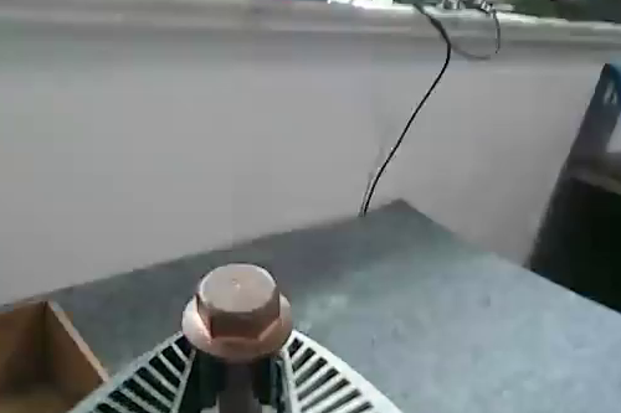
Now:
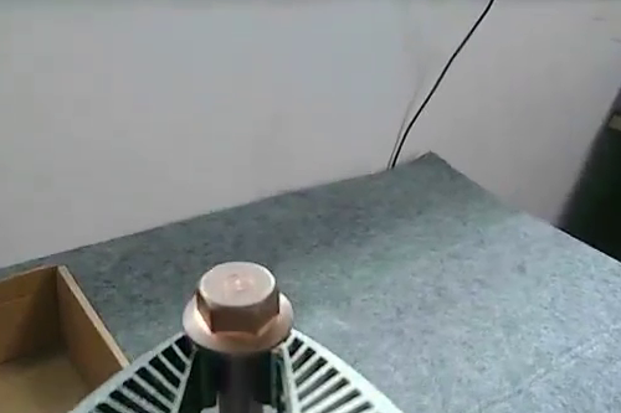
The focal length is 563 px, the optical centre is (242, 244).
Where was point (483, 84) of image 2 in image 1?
[444, 136]
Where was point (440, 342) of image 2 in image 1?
[412, 368]
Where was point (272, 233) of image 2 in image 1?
hidden
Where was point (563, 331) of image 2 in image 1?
[527, 357]
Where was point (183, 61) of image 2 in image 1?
[166, 114]
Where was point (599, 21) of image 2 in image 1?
[547, 79]
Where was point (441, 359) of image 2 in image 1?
[414, 383]
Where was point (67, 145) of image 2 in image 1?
[58, 190]
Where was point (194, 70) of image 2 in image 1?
[176, 122]
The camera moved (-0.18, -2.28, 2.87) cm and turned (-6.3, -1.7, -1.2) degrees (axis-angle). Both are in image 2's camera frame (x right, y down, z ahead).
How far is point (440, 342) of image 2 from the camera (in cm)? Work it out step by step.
Same point in image 1: (412, 368)
Lens distortion: small
Without the rotation = (412, 368) rotated by (6.3, 1.7, 1.2) degrees = (425, 309)
Shift in y = 309 - 342 = -33 px
Pixels from centre = 309 - 244 = 65 px
Depth = (focal length * move down - pixels from centre * move ahead) / shift = (563 * (-2.28) - 65 * 2.87) / (-33) = (-1283.64 - 186.55) / (-33) = -1470.19 / (-33) = 44.6 cm
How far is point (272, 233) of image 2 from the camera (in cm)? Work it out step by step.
Same point in image 1: hidden, so can't triangulate
Depth by eye ~ 53.7 cm
